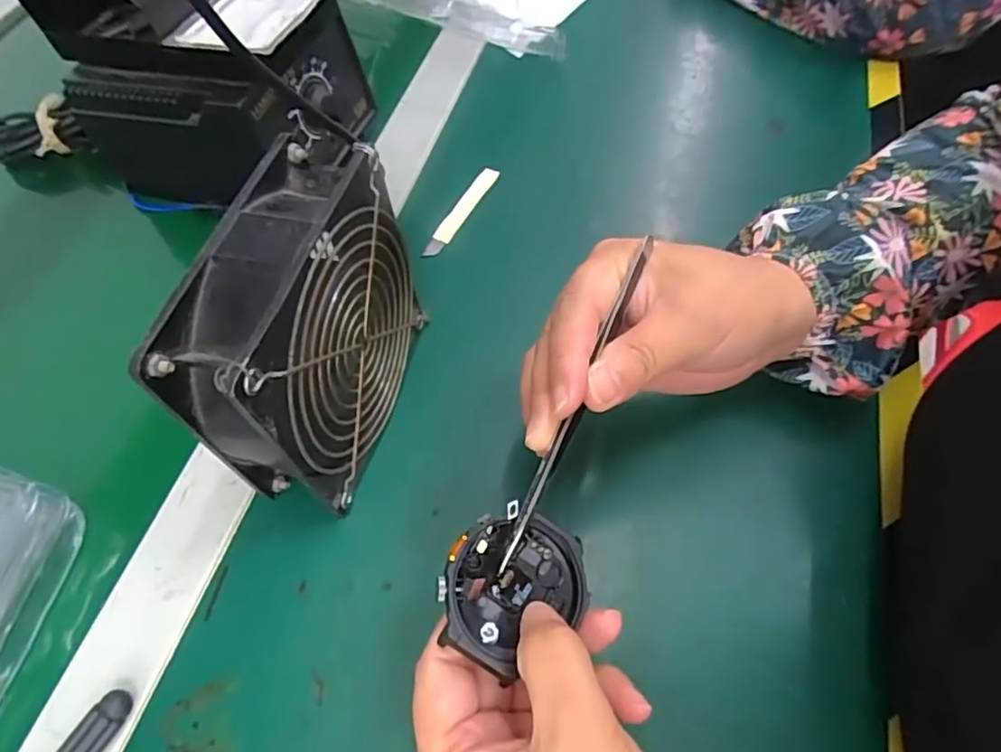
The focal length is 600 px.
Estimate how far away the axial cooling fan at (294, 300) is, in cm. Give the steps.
Edges: (372, 152), (194, 434)
True size parallel to the image plane ~ 14.6 cm
Size in the image = sqrt((372 - 194)**2 + (434 - 152)**2) = 333 px
Distance = focal length * true size / size in the image = 600 * 14.6 / 333 = 26.3 cm
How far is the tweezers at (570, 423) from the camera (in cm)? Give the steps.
Edges: (651, 235), (498, 577)
True size parallel to the image plane ~ 13.5 cm
Size in the image = sqrt((651 - 498)**2 + (577 - 235)**2) = 375 px
Distance = focal length * true size / size in the image = 600 * 13.5 / 375 = 21.6 cm
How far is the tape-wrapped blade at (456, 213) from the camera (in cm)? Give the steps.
Edges: (493, 169), (426, 257)
True size parallel to the image plane ~ 7.0 cm
Size in the image = sqrt((493 - 426)**2 + (257 - 169)**2) = 111 px
Distance = focal length * true size / size in the image = 600 * 7.0 / 111 = 37.8 cm
